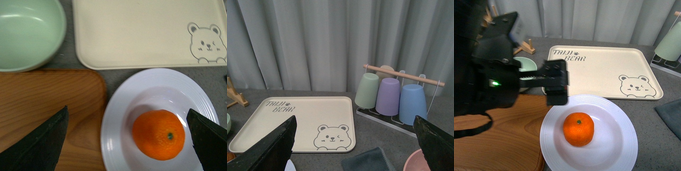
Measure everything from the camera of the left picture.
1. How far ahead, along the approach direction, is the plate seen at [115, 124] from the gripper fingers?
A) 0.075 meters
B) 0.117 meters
A
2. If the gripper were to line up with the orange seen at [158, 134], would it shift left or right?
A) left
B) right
B
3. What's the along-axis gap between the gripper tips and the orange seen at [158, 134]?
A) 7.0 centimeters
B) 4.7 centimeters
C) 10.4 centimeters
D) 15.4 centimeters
B
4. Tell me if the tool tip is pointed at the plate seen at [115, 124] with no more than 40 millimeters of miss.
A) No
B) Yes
A
